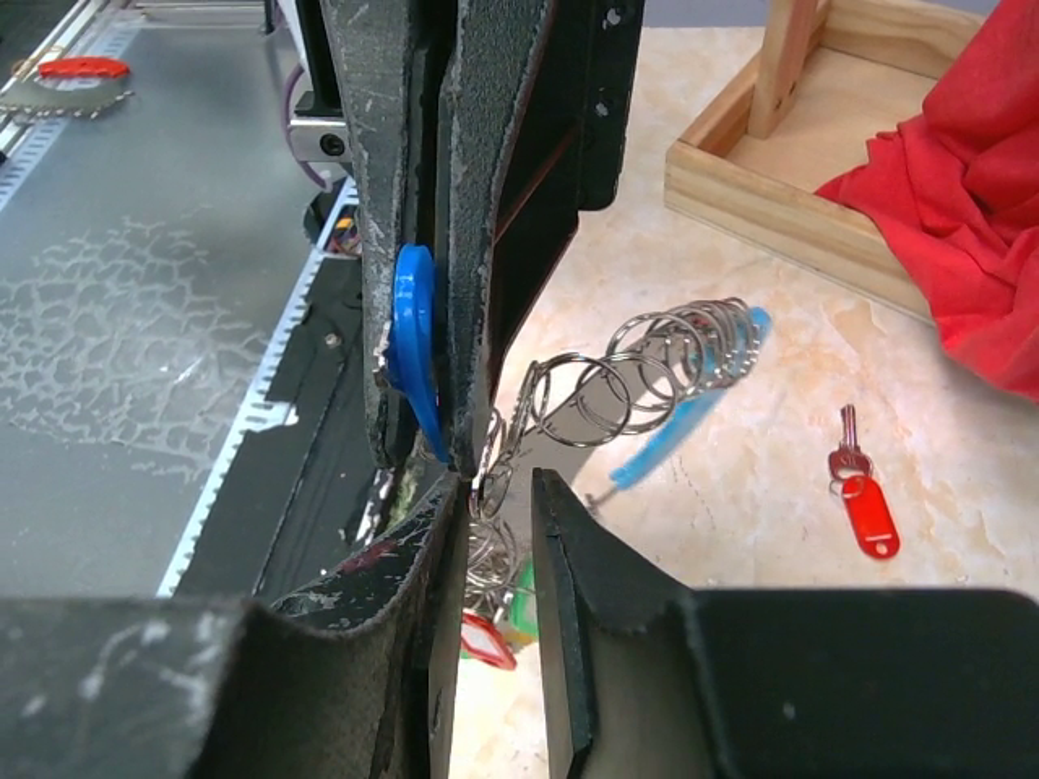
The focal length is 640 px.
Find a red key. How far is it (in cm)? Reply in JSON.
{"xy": [864, 495], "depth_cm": 36.4}
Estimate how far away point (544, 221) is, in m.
0.141
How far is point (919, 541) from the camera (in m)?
0.350
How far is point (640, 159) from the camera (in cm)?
52.0
